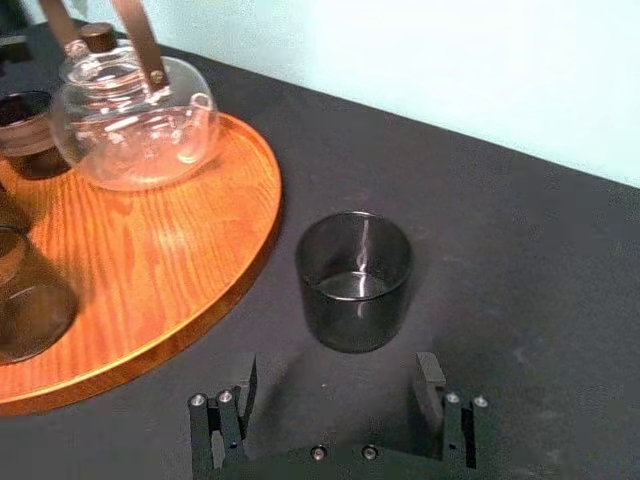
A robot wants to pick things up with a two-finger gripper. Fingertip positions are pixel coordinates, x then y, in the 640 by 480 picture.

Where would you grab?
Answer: [[282, 283], [427, 284]]

